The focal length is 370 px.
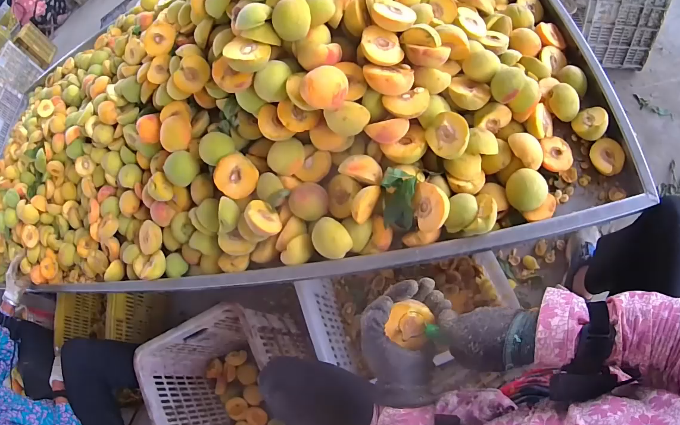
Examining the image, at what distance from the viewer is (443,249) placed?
47.3cm

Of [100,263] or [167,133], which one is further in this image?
[100,263]

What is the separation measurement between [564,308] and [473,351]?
10.1cm

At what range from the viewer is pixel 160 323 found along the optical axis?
105.5cm

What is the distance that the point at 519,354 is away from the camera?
30.6cm

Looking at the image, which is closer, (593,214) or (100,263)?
(593,214)

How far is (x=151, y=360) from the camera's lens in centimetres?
76.4

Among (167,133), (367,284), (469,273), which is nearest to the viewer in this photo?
(167,133)

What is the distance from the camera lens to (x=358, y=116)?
47.6 cm

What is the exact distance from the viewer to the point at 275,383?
0.476 m

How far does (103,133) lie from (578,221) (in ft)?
3.149

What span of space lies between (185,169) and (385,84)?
0.396m

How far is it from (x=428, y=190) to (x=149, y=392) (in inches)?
30.43

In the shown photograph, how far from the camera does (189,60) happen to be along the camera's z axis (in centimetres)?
57.1

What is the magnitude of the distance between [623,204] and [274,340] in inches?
28.40

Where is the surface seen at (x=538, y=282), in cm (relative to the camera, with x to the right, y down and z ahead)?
(49.9, 18.6, 81.9)

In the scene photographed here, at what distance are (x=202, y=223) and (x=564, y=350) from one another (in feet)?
1.817

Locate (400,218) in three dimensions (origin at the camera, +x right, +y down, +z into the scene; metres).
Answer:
(0.085, 0.009, 0.511)

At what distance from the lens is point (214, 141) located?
1.899ft

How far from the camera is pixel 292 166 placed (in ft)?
1.857

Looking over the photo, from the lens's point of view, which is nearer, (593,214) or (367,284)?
(593,214)

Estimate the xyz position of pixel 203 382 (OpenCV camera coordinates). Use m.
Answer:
(-0.390, 0.493, 0.918)

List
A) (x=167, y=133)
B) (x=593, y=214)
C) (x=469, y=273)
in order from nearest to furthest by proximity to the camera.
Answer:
(x=593, y=214)
(x=167, y=133)
(x=469, y=273)
